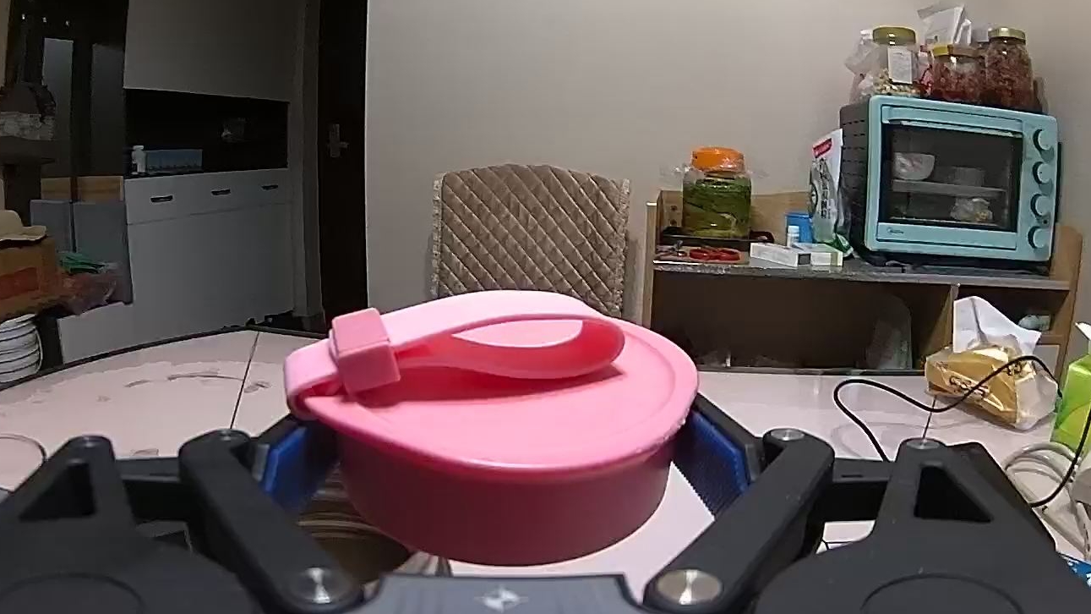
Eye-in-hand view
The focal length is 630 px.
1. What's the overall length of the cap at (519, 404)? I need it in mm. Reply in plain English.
Tip to tip, the cap at (519, 404) measures about 82 mm.
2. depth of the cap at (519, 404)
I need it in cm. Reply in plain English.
The cap at (519, 404) has a depth from the camera of 12.1 cm.
